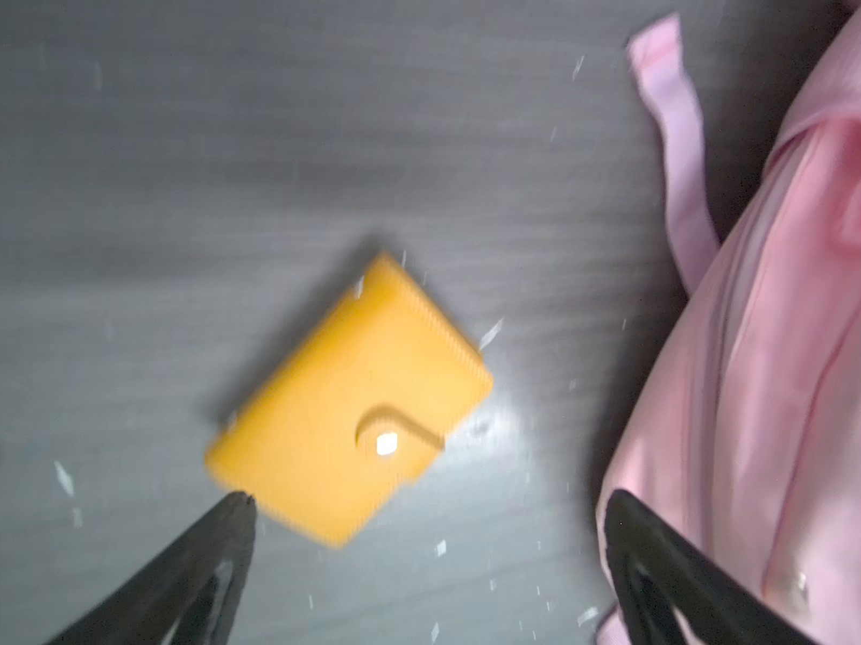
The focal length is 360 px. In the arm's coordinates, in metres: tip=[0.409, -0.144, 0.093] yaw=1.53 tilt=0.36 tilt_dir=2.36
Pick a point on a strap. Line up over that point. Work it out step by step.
Strap: at (654, 48)
Where the gripper would land: (382, 410)
Offset right in the image ~ 0.133 m
Offset up in the image ~ 0.148 m
Image right, in the arm's axes = (cos(yaw), sin(yaw)) = (cos(1.53), sin(1.53)) = (0.041, 0.999)
Image up, in the arm's axes = (-sin(yaw), cos(yaw)) = (-0.999, 0.041)
Move = offset right * image right + offset up * image up = 0.133 * (0.041, 0.999) + 0.148 * (-0.999, 0.041) = (-0.142, 0.139) m
Target = tip + move = (0.409, -0.144) + (-0.142, 0.139) = (0.267, -0.005) m
Length of the move = sqrt((-0.142)**2 + 0.139**2) = 0.199 m
Lined up to begin with (within 0.02 m)? 0.199 >= 0.02, so no
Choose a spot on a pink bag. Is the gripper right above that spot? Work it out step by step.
Pink bag: at (772, 451)
Where the gripper would land: (382, 410)
Offset right in the image ~ 0.159 m
Offset up in the image ~ -0.018 m
Image right, in the arm's axes = (cos(yaw), sin(yaw)) = (cos(1.53), sin(1.53)) = (0.041, 0.999)
Image up, in the arm's axes = (-sin(yaw), cos(yaw)) = (-0.999, 0.041)
Move = offset right * image right + offset up * image up = 0.159 * (0.041, 0.999) + (-0.018) * (-0.999, 0.041) = (0.025, 0.158) m
Target = tip + move = (0.409, -0.144) + (0.025, 0.158) = (0.434, 0.014) m
Length of the move = sqrt(0.025**2 + 0.158**2) = 0.160 m
Lined up (within 0.02 m)? 0.160 >= 0.02, so no
